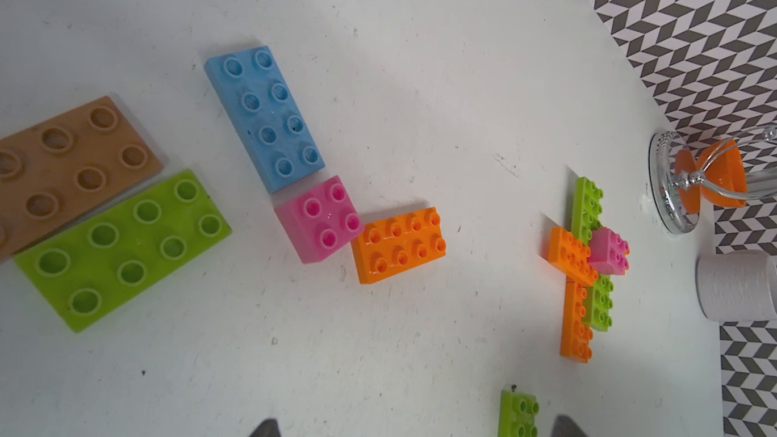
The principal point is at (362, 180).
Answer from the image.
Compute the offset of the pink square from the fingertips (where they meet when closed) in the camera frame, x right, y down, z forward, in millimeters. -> -38, -44, 102
